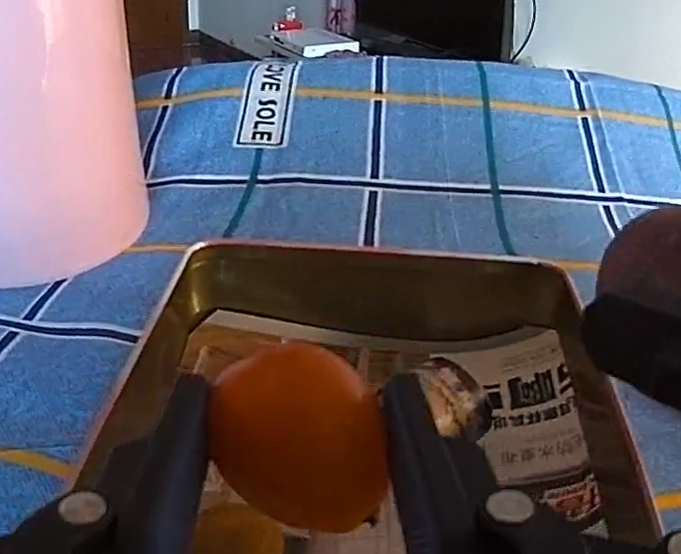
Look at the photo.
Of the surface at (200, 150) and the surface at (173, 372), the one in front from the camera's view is the surface at (173, 372).
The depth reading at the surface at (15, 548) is 6.5 centimetres.
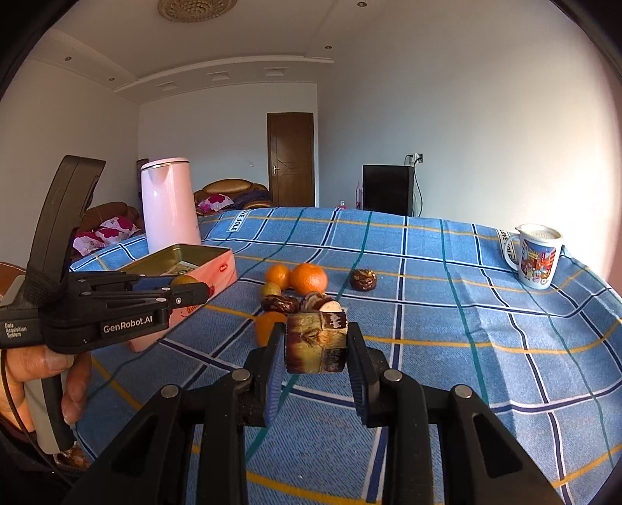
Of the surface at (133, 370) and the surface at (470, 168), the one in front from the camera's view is the surface at (133, 370).
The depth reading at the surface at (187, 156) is 361.9 centimetres.
